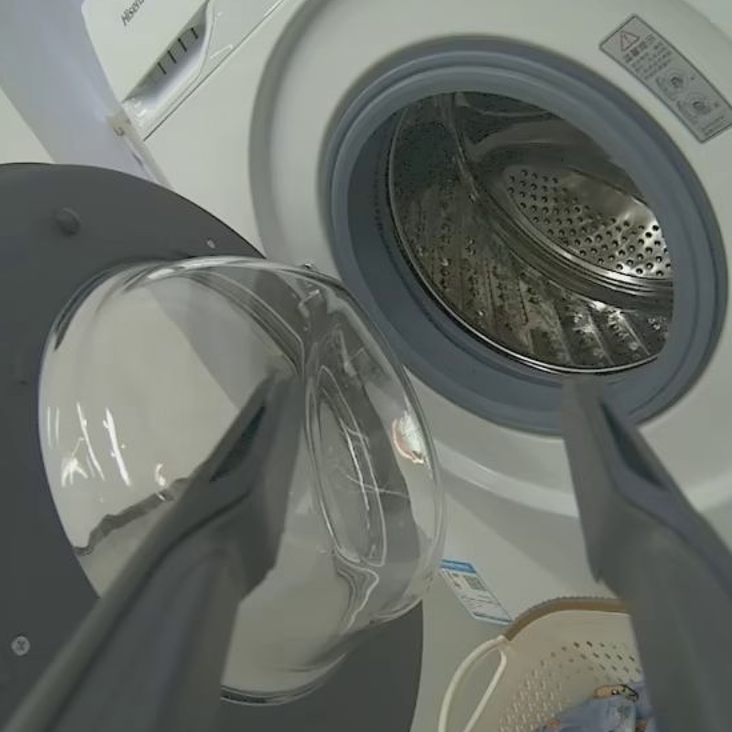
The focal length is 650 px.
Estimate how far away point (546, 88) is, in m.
0.37
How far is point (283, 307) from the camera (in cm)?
40.1
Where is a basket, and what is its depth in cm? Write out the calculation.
Pixel: (563, 651)
Opposite edges: (497, 637), (549, 717)
Apparent size = sqrt((549 - 497)^2 + (717 - 637)^2) = 95 px
Physical size ≈ 8.5 cm
Depth = focal length * physical size / apparent size = 650 * 8.5 / 95 = 58.2 cm
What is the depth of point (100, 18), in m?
0.55
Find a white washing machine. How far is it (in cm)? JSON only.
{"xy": [522, 51], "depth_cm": 36.9}
